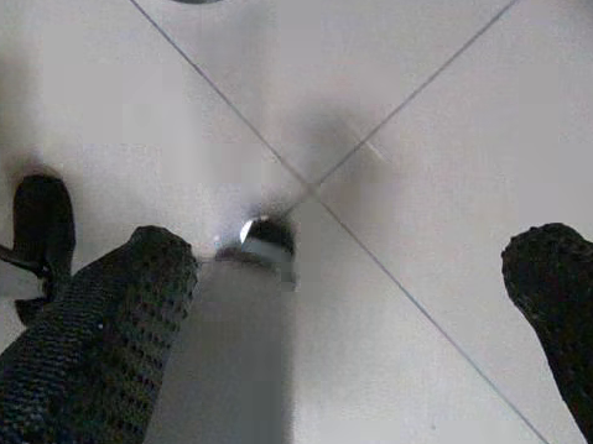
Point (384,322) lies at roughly 59.6 cm from the camera.
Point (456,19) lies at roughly 57.5 cm from the camera.
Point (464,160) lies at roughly 58.2 cm from the camera.
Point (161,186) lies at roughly 60.3 cm from the camera.
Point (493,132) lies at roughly 57.9 cm from the camera.
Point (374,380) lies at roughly 60.1 cm from the camera.
